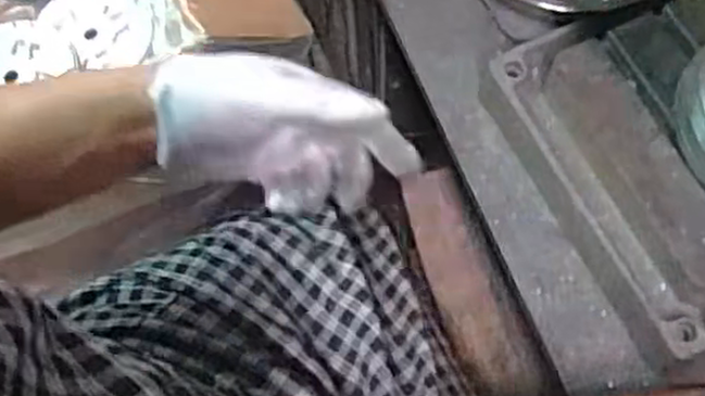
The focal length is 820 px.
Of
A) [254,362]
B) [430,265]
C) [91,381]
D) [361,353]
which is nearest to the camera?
[91,381]

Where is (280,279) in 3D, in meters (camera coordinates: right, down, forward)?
(-0.059, 0.068, 0.678)

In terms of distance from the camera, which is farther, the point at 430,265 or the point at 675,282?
the point at 430,265

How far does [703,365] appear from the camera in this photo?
0.661m

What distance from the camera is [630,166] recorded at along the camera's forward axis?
64.9 cm

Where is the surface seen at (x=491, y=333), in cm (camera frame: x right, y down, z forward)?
(18.1, 17.6, 104.4)

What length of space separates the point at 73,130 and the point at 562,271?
0.418 m

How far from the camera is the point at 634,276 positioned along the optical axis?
2.065 ft

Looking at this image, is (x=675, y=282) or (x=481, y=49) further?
(x=481, y=49)

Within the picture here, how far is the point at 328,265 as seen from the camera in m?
0.689

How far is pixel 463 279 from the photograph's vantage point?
3.438 ft

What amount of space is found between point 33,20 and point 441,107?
0.469m

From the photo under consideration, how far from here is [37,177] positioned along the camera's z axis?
465mm

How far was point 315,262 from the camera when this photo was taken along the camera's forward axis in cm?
69.1

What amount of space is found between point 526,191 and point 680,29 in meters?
0.188

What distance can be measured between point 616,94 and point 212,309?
14.65 inches

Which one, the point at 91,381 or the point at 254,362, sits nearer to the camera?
the point at 91,381

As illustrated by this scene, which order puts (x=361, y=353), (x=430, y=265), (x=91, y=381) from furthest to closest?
(x=430, y=265)
(x=361, y=353)
(x=91, y=381)

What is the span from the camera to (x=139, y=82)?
1.452ft

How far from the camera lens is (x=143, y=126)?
449 mm

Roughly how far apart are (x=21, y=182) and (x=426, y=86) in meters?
0.417

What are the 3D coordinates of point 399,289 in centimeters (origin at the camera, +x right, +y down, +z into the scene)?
(4.3, 8.3, 73.5)

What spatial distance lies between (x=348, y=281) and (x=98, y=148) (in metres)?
0.277
